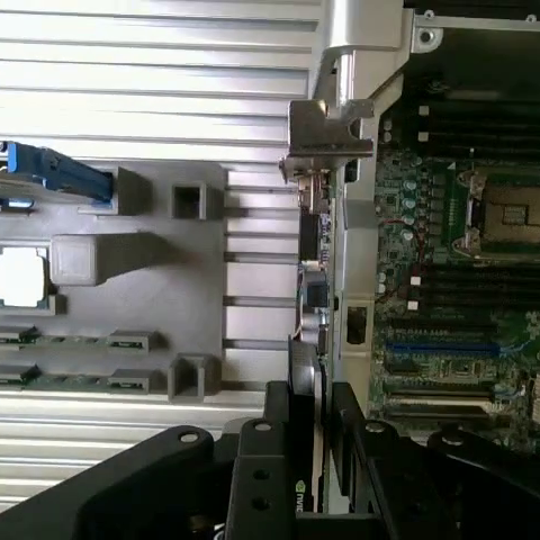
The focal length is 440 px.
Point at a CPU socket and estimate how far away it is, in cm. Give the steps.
Position in the image: (516, 205)
Edge pixels: (509, 259), (514, 168)
Size in pixels = √((514 - 509)² + (259 - 168)²) = 91 px
Real size ≈ 7.6 cm
Distance = focal length × real size / size in pixels = 440 × 7.6 / 91 = 36.7 cm
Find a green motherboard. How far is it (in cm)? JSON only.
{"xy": [504, 326], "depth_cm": 37.8}
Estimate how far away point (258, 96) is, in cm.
38.2
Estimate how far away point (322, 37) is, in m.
0.227
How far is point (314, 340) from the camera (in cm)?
15.2
